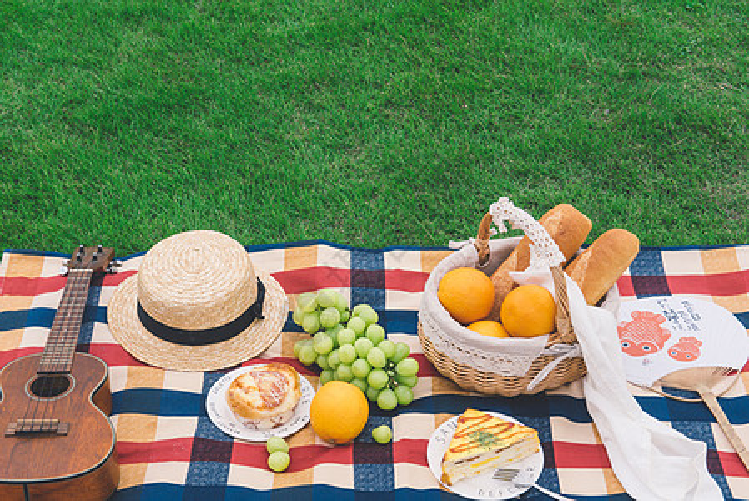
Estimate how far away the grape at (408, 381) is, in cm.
228.7
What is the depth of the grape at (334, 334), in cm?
233.4
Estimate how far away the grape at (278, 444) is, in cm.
212.5
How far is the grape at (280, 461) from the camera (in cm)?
210.4
